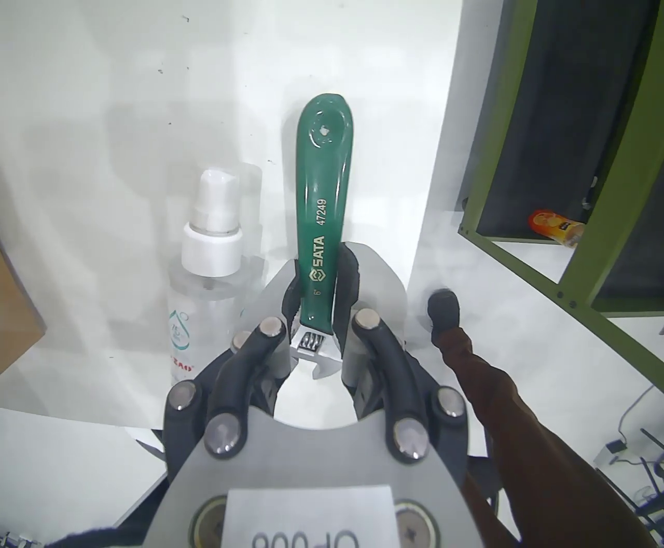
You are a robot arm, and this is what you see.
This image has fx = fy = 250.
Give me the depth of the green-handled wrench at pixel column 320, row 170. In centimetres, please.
~10.2 centimetres
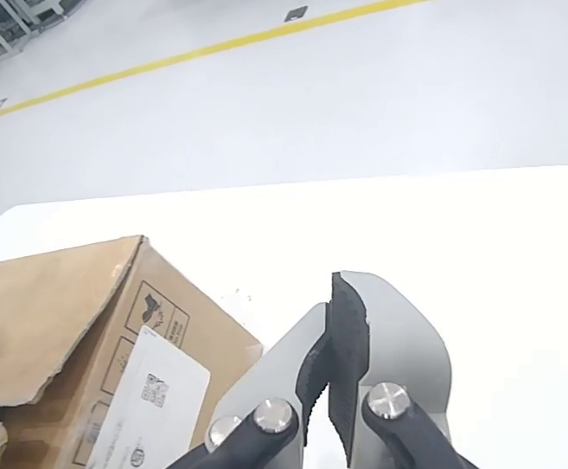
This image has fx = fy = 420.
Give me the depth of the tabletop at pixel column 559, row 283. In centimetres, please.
~29.4 centimetres
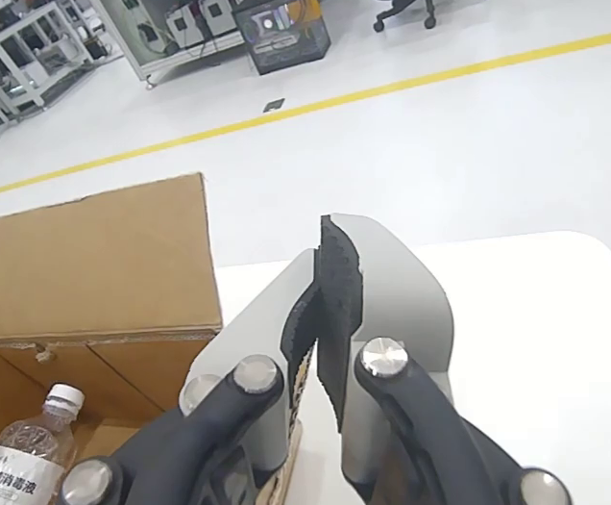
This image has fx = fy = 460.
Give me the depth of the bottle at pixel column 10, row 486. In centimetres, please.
~35.7 centimetres
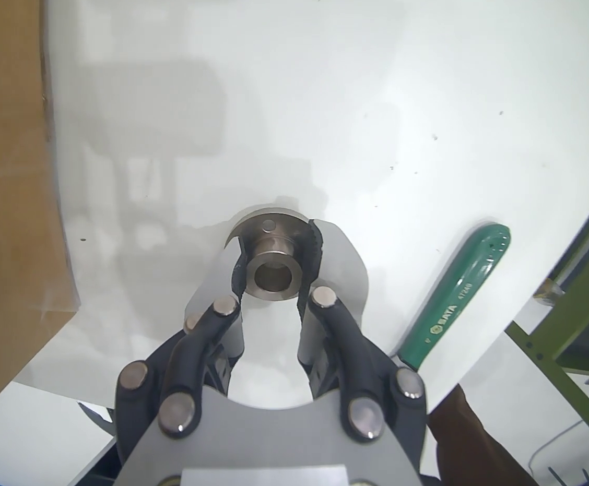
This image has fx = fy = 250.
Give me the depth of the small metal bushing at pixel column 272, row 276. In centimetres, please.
~12.6 centimetres
